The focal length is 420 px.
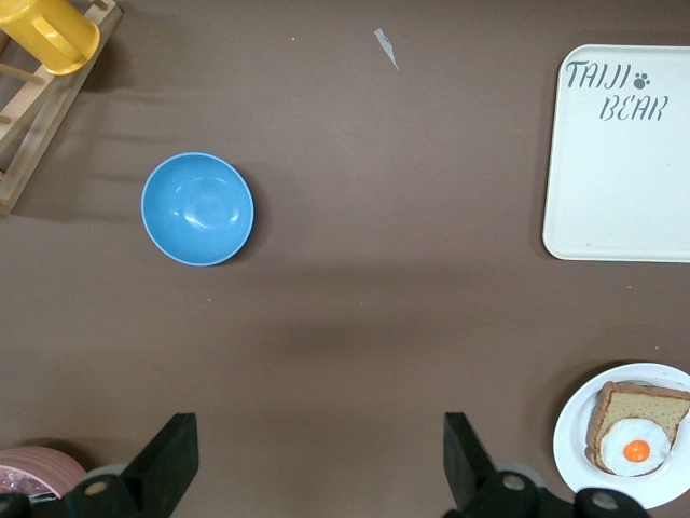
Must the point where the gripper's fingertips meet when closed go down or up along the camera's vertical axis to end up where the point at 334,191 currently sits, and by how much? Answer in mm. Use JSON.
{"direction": "up", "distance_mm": 154}

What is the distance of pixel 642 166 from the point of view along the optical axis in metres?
0.523

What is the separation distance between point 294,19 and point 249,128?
140 mm

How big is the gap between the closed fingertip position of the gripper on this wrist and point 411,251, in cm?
40.3

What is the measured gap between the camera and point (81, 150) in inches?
20.87

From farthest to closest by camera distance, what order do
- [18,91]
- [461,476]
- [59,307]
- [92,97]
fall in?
[59,307] → [92,97] → [18,91] → [461,476]

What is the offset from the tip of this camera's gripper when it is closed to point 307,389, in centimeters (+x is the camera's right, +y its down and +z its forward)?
(-4.7, 11.4, 42.2)

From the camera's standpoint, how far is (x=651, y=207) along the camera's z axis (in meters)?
0.532

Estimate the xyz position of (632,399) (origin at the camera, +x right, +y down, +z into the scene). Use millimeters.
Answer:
(366, 175, 533)

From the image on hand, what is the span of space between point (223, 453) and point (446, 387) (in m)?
0.337

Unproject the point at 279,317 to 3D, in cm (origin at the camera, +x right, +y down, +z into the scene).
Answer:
(-9.3, 7.3, 56.8)

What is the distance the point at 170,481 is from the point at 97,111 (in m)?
0.538

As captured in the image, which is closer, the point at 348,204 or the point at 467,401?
the point at 348,204

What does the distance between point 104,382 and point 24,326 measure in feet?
0.433

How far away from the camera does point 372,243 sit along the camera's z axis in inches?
21.55

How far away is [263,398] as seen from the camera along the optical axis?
0.589 m

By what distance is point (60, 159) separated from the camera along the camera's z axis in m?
0.532

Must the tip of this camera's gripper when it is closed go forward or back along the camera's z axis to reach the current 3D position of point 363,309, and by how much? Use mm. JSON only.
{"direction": "forward", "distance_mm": 400}

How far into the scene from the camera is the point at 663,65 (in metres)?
0.500

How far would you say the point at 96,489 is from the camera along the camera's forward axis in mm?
102

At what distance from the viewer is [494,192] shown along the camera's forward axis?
0.534 meters

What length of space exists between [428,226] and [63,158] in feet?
1.571

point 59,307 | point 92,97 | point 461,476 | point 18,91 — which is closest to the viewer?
point 461,476

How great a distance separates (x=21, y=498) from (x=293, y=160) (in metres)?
0.469

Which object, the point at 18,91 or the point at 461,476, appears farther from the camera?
the point at 18,91

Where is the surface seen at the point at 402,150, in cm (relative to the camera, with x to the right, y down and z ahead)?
(6.8, -14.2, 52.6)
